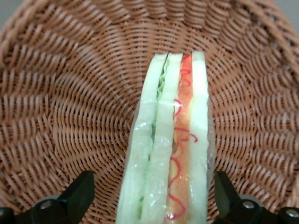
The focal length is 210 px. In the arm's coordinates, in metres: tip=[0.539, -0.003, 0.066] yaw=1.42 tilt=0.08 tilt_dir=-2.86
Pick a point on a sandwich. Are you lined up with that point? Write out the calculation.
Sandwich: pixel (170, 148)
Going straight down, the gripper lands at: (156, 174)
Error right in the image ≈ 0.013 m
Error up in the image ≈ 0.031 m
Image right, in the arm's axes = (cos(yaw), sin(yaw)) = (cos(1.42), sin(1.42)) = (0.150, 0.989)
Image up, in the arm's axes = (-sin(yaw), cos(yaw)) = (-0.989, 0.150)
Move = error right * image right + error up * image up = 0.013 * (0.150, 0.989) + 0.031 * (-0.989, 0.150) = (-0.029, 0.018) m
New position = tip + move = (0.539, -0.003) + (-0.029, 0.018) = (0.510, 0.015) m
Length of the move = sqrt((-0.029)^2 + 0.018^2) = 0.034 m
Lined up (within 0.02 m)? 0.034 >= 0.02, so no
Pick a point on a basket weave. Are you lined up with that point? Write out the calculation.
Basket weave: pixel (69, 89)
Going straight down, the gripper lands at: (156, 174)
Error right in the image ≈ -0.094 m
Error up in the image ≈ 0.068 m
Image right, in the arm's axes = (cos(yaw), sin(yaw)) = (cos(1.42), sin(1.42)) = (0.150, 0.989)
Image up, in the arm's axes = (-sin(yaw), cos(yaw)) = (-0.989, 0.150)
Move = error right * image right + error up * image up = -0.094 * (0.150, 0.989) + 0.068 * (-0.989, 0.150) = (-0.081, -0.083) m
New position = tip + move = (0.539, -0.003) + (-0.081, -0.083) = (0.458, -0.086) m
Length of the move = sqrt((-0.081)^2 + (-0.083)^2) = 0.116 m
Lined up (within 0.02 m)? 0.116 >= 0.02, so no
